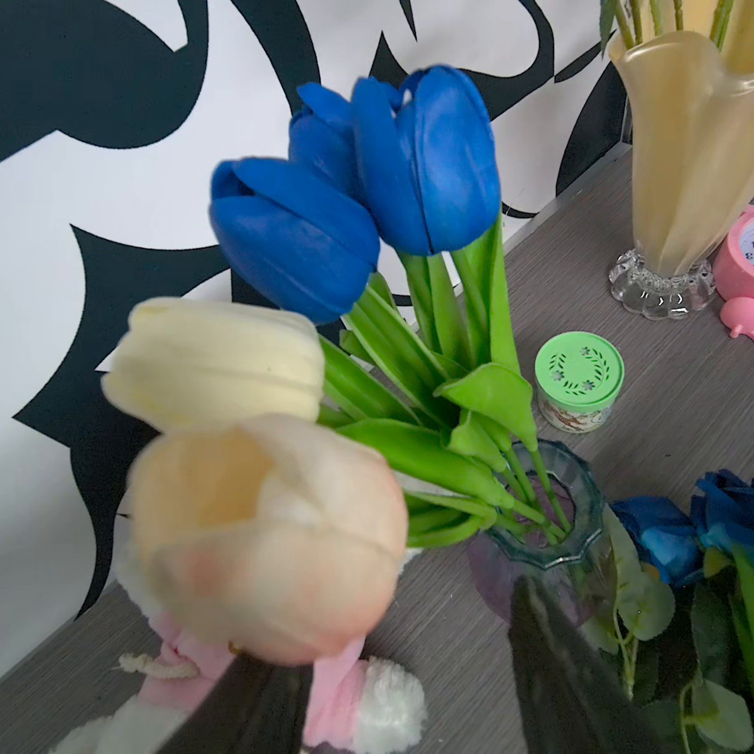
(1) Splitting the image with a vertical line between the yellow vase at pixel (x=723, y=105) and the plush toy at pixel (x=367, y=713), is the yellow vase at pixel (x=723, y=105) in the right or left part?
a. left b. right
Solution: b
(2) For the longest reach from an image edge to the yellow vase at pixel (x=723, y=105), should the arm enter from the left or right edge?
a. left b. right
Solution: a
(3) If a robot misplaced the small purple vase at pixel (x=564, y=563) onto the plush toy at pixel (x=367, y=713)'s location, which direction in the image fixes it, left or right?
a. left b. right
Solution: b
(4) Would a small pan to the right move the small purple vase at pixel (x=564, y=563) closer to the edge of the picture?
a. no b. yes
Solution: a
